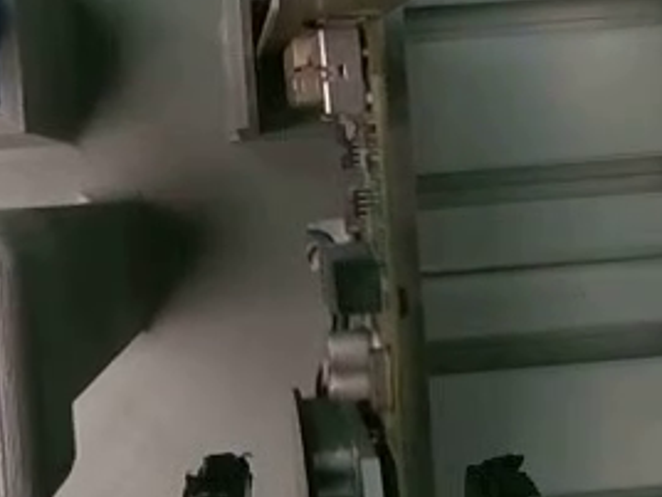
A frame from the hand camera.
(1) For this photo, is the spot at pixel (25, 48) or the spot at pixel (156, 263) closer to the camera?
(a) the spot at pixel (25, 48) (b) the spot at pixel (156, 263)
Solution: a
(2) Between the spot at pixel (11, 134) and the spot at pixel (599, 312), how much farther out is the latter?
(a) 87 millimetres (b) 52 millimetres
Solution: b
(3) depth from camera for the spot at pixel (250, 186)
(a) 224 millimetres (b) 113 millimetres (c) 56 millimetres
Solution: a
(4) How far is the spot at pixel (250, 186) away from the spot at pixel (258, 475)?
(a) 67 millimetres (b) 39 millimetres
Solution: a
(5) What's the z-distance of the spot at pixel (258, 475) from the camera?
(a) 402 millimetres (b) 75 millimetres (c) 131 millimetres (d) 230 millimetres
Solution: d
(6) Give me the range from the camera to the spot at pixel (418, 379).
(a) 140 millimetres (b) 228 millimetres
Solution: b
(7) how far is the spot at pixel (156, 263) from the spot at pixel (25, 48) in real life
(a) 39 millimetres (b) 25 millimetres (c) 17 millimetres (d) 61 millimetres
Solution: d
